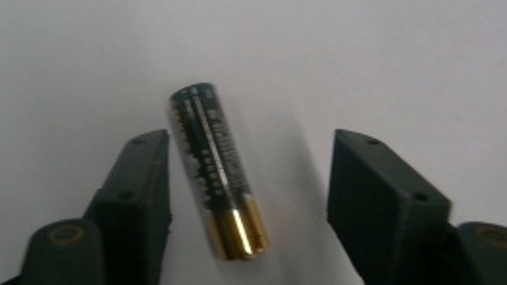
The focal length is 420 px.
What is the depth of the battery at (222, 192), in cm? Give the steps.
Actual span ≈ 4.9 cm
Edges: (186, 87), (246, 258)
Apparent span = √((246 − 186)² + (258 − 87)²) = 181 px
Distance = focal length × actual span ÷ apparent span = 420 × 4.9 ÷ 181 = 11.4 cm
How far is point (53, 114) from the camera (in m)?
0.132
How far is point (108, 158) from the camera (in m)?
0.129
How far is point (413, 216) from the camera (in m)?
0.069
